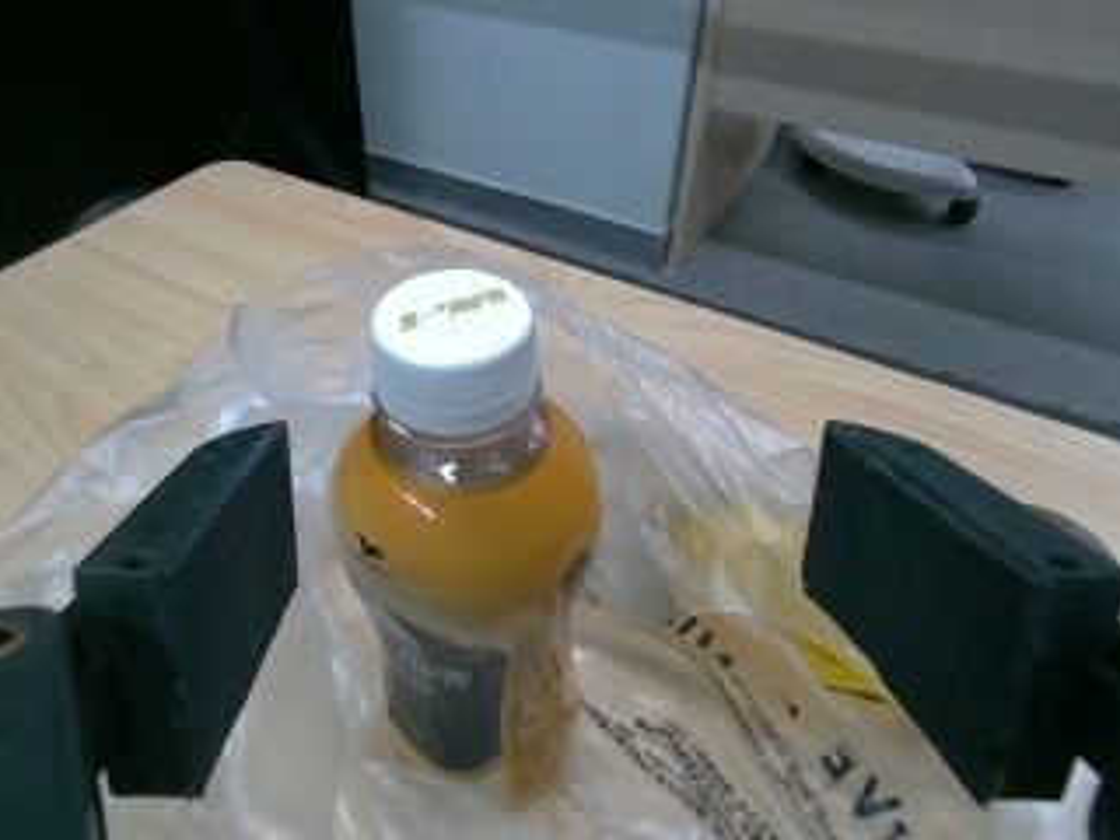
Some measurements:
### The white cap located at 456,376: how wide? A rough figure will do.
3 cm

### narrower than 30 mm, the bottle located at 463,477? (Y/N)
N

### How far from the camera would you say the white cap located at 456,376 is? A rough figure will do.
13 cm

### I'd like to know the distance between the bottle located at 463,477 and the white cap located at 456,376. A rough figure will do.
2 cm

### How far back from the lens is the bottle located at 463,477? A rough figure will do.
14 cm

